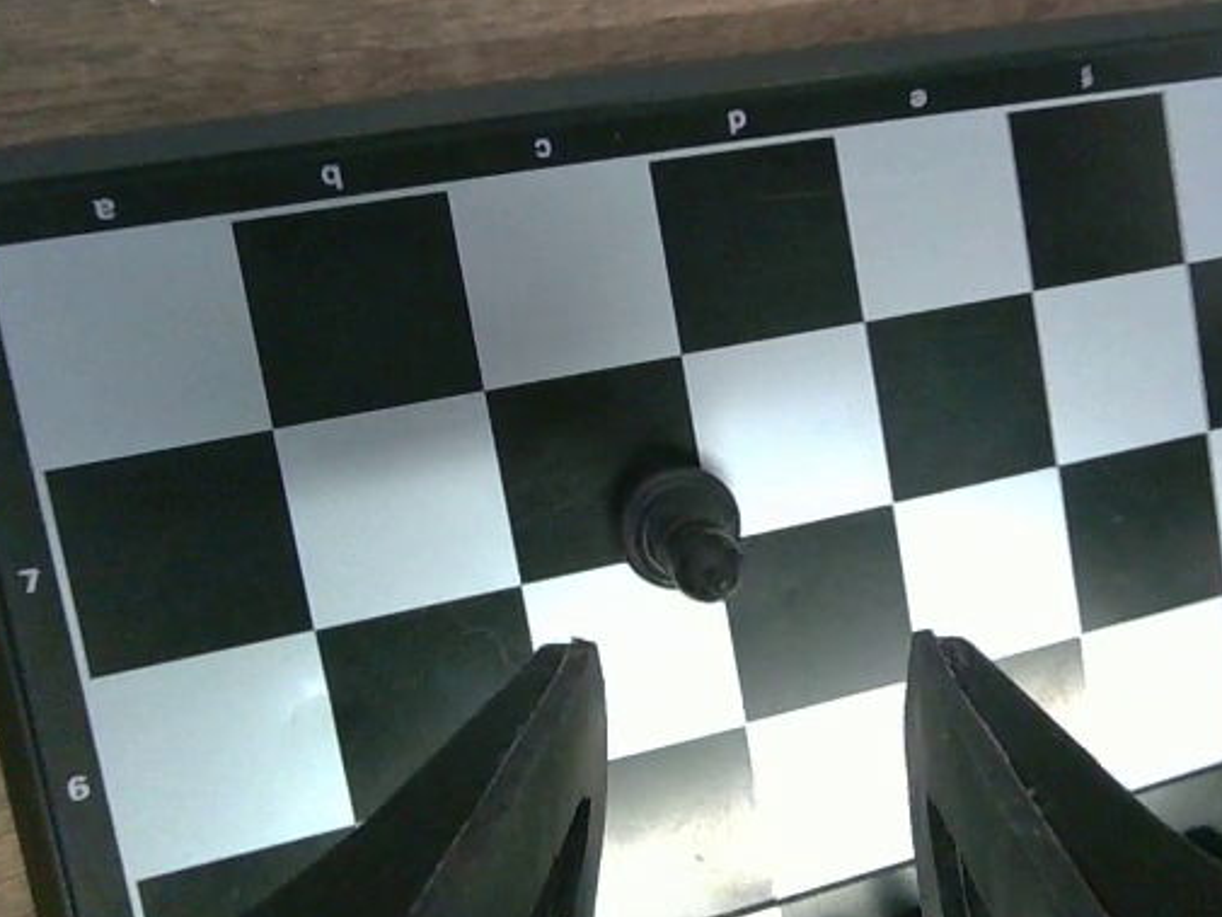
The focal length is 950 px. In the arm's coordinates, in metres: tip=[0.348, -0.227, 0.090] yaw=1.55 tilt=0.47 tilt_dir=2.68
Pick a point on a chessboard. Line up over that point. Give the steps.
Chessboard: at (1051, 342)
Going straight down, the gripper lands at: (706, 607)
Gap right in the image ~ 0.067 m
Gap up in the image ~ 0.035 m
Image right, in the arm's axes = (cos(yaw), sin(yaw)) = (cos(1.55), sin(1.55)) = (0.021, 1.000)
Image up, in the arm's axes = (-sin(yaw), cos(yaw)) = (-1.000, 0.021)
Move = gap right * image right + gap up * image up = 0.067 * (0.021, 1.000) + 0.035 * (-1.000, 0.021) = (-0.034, 0.068) m
Goal = tip + move = (0.348, -0.227) + (-0.034, 0.068) = (0.314, -0.159) m
Length of the move = sqrt((-0.034)**2 + 0.068**2) = 0.076 m
Lined up already (within 0.02 m)? 0.076 >= 0.02, so no
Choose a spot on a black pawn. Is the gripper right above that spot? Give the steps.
Black pawn: at (681, 523)
Going straight down, the gripper lands at: (706, 607)
Gap right in the image ~ -0.001 m
Gap up in the image ~ 0.009 m
Image right, in the arm's axes = (cos(yaw), sin(yaw)) = (cos(1.55), sin(1.55)) = (0.021, 1.000)
Image up, in the arm's axes = (-sin(yaw), cos(yaw)) = (-1.000, 0.021)
Move = gap right * image right + gap up * image up = -0.001 * (0.021, 1.000) + 0.009 * (-1.000, 0.021) = (-0.009, -0.001) m
Goal = tip + move = (0.348, -0.227) + (-0.009, -0.001) = (0.339, -0.228) m
Length of the move = sqrt((-0.009)**2 + (-0.001)**2) = 0.009 m
Lined up (within 0.02 m)? 0.009 < 0.02, so yes
